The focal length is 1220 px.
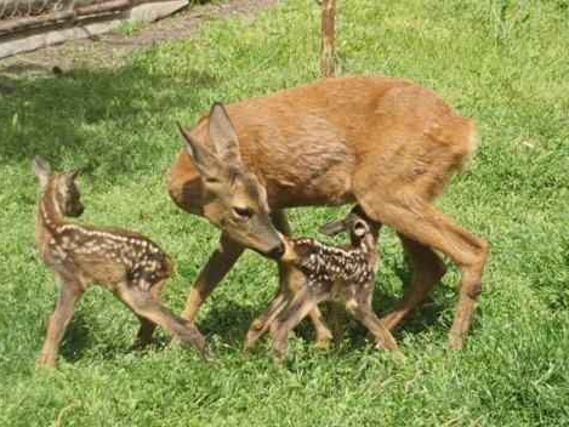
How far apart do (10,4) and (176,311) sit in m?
6.90

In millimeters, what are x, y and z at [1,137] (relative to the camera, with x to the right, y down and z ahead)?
(-2391, -642, 10396)

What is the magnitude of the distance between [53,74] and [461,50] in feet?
13.8

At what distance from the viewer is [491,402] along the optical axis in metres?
5.97

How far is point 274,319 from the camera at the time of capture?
6.62 metres

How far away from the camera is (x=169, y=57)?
1302cm

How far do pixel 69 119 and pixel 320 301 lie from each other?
16.5 ft

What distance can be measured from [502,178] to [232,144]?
3211mm

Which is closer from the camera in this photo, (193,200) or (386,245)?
(193,200)

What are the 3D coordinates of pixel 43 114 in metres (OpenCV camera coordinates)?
(-2.19, -0.90, 11.15)

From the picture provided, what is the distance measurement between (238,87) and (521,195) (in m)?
3.38

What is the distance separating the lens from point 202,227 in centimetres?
865

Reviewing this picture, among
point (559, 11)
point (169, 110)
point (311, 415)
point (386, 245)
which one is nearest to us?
point (311, 415)

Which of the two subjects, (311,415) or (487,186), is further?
(487,186)

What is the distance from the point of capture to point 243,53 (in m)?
12.9

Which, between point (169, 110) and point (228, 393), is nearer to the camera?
point (228, 393)

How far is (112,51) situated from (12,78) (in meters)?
1.48

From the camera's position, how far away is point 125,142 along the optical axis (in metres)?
10.2

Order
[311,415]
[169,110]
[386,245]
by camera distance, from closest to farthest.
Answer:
[311,415] → [386,245] → [169,110]

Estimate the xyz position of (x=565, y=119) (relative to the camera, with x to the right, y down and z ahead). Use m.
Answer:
(2.42, -0.81, 10.42)

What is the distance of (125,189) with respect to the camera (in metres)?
9.40

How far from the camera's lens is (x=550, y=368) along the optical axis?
603 centimetres

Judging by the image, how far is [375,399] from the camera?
6.17m
